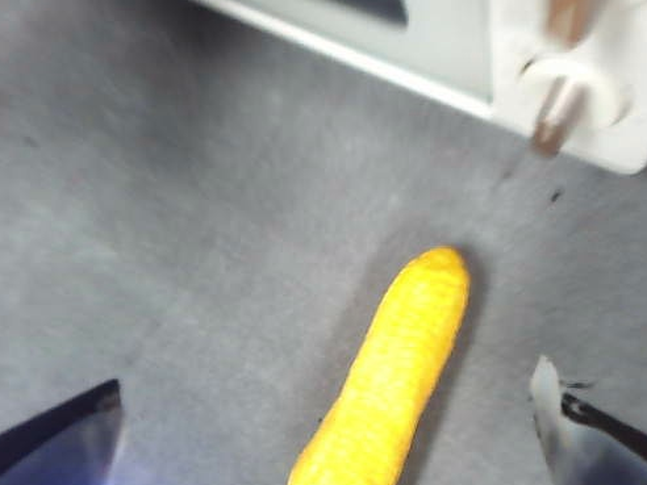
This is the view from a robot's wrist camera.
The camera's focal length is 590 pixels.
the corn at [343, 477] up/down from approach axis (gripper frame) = down 9 centimetres
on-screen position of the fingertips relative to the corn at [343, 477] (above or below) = above
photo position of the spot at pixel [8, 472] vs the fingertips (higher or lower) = lower
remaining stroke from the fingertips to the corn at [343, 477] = 8 centimetres
